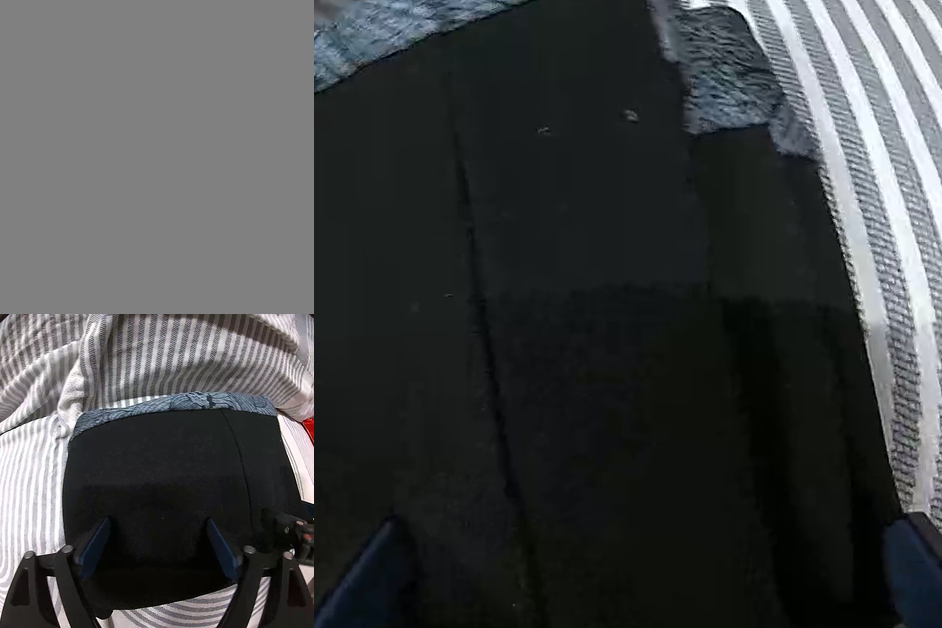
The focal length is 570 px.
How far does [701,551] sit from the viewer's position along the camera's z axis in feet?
0.27

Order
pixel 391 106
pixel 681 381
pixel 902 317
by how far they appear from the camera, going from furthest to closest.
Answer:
pixel 902 317 > pixel 391 106 > pixel 681 381

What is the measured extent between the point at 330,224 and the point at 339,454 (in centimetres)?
4.9

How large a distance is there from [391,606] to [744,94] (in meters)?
0.13

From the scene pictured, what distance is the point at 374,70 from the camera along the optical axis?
0.381 feet

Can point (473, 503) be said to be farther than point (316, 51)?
No

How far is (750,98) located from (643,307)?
63mm

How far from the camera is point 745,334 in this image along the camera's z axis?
9.7 centimetres

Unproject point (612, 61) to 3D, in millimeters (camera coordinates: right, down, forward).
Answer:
(-3, -50, 105)

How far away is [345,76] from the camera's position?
0.387 feet

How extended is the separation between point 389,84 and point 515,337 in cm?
6.9

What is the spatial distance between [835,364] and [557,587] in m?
0.07

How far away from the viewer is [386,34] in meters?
0.11

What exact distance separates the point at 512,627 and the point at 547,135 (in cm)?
8.9

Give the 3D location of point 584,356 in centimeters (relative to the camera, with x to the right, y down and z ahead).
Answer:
(-0.7, 0.7, 9.3)

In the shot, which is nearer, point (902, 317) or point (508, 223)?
point (508, 223)

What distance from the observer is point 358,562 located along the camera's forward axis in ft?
0.26

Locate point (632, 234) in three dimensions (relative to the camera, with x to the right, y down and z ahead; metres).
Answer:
(0.001, -0.014, 0.097)

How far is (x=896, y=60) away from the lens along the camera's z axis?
0.532 ft

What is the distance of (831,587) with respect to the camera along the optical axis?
0.279 ft

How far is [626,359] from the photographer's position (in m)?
0.09

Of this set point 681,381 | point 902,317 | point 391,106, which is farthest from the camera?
point 902,317

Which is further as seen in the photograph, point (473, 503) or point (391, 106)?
point (391, 106)
